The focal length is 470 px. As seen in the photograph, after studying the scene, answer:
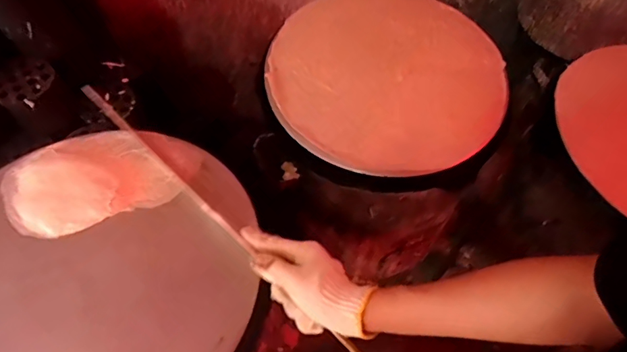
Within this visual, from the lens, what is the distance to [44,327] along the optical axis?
0.547 meters

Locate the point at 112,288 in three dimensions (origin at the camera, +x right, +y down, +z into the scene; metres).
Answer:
(-0.221, 0.123, 0.569)

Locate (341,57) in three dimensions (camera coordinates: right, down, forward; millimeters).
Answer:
(46, -187, 728)

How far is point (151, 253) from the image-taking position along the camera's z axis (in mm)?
586

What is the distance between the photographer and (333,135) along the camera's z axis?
654mm

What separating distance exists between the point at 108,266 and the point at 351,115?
0.354 meters

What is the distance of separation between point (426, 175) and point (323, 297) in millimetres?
236

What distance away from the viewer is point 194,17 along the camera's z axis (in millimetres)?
1256

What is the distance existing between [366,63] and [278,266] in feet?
1.183

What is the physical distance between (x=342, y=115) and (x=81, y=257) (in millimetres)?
363

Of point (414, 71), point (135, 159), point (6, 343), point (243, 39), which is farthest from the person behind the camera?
point (243, 39)

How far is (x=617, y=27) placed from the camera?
103.7cm

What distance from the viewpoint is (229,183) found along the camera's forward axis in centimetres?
62.3

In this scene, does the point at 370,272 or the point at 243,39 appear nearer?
the point at 370,272

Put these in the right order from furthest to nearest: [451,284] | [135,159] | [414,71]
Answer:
[414,71]
[135,159]
[451,284]

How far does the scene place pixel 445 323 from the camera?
1.433 feet

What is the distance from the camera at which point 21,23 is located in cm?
78.2

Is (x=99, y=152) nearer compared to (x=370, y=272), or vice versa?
(x=99, y=152)

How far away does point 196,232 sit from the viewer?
60.3 cm

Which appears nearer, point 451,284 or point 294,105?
point 451,284

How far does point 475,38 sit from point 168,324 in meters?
0.596

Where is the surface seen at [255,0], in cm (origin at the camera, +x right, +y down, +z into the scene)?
(-15.1, -46.5, 123.2)

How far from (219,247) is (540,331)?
368mm
